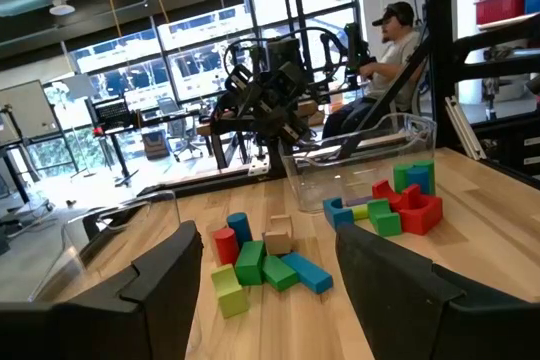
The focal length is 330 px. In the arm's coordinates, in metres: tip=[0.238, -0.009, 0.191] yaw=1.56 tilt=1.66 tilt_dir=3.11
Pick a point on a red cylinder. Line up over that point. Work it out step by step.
Red cylinder: at (228, 250)
Going straight down, the gripper lands: below the image
Error right in the image ≈ -0.055 m
Error up in the image ≈ 0.289 m
Image right, in the arm's axes = (cos(yaw), sin(yaw)) = (cos(1.56), sin(1.56)) = (0.011, 1.000)
Image up, in the arm's axes = (-sin(yaw), cos(yaw)) = (-1.000, 0.011)
Move = error right × image right + error up × image up = -0.055 × (0.011, 1.000) + 0.289 × (-1.000, 0.011) = (-0.290, -0.052) m
Target = tip + move = (0.238, -0.009) + (-0.290, -0.052) = (-0.052, -0.061) m
Distance to move = √((-0.290)² + (-0.052)²) = 0.295 m
Lined up before moving (within 0.02 m)? 0.295 ≥ 0.02, so no
